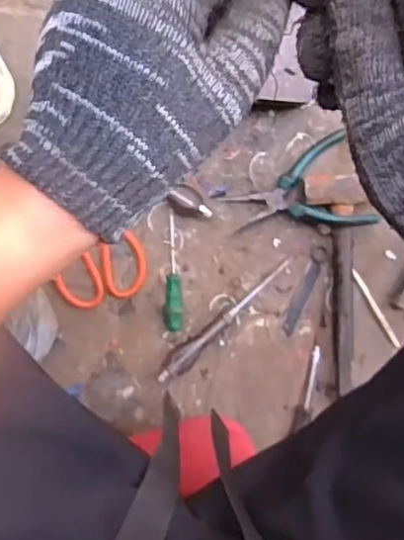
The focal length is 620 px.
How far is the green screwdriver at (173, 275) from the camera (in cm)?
76.5
